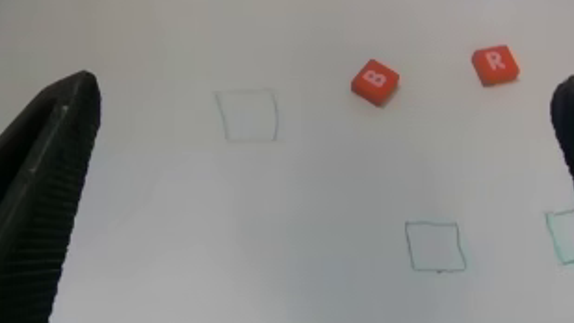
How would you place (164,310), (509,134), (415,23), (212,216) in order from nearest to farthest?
1. (164,310)
2. (212,216)
3. (509,134)
4. (415,23)

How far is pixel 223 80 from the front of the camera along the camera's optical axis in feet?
1.70

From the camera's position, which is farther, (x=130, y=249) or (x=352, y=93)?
(x=352, y=93)

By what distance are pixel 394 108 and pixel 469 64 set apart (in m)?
0.08

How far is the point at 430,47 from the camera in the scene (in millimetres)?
534

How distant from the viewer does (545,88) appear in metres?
0.52

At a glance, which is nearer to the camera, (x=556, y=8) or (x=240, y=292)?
(x=240, y=292)

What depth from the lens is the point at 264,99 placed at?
1.673 ft

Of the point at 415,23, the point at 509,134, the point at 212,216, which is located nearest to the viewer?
the point at 212,216

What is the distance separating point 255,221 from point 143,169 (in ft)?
0.33

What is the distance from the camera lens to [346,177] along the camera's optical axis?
48.0 cm

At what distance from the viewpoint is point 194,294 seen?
1.441 ft

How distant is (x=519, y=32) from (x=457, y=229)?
0.20 meters

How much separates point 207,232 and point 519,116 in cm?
27.6

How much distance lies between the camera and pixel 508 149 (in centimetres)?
49.4

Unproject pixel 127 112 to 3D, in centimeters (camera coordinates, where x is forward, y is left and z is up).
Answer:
(50.3, 13.5, 4.2)

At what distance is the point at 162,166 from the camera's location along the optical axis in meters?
0.48

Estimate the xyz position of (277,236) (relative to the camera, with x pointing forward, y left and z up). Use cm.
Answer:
(45.9, 0.7, -5.6)

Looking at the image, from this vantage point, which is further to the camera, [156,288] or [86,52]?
[86,52]

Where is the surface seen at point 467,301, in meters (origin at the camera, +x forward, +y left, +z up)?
(0.441, -0.129, -0.100)

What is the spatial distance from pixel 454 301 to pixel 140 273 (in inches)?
8.98

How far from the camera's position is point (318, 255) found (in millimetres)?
453

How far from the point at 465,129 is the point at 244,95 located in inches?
7.36
